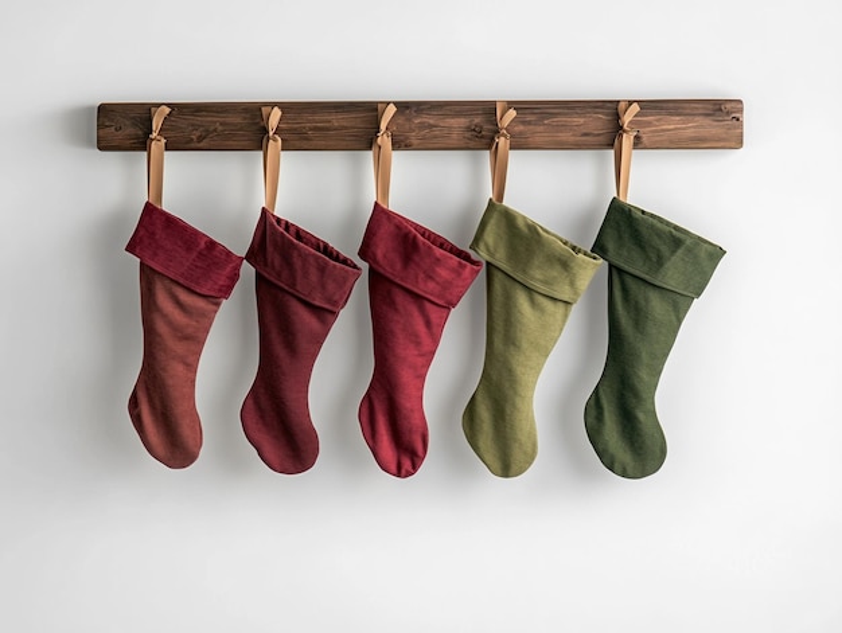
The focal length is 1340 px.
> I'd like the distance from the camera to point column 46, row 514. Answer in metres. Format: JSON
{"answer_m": 2.38}
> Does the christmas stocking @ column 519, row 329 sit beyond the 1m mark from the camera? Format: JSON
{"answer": true}
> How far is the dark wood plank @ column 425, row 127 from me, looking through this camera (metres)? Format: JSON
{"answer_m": 2.28}
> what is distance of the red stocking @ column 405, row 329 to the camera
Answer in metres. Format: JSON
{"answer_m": 2.23}
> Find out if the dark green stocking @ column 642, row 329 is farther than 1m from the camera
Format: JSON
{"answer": true}
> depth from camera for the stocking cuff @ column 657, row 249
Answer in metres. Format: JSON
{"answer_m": 2.21}
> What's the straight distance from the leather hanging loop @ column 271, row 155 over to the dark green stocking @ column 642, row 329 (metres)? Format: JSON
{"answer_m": 0.69}
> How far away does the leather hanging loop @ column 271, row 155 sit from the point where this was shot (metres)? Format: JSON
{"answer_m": 2.27}
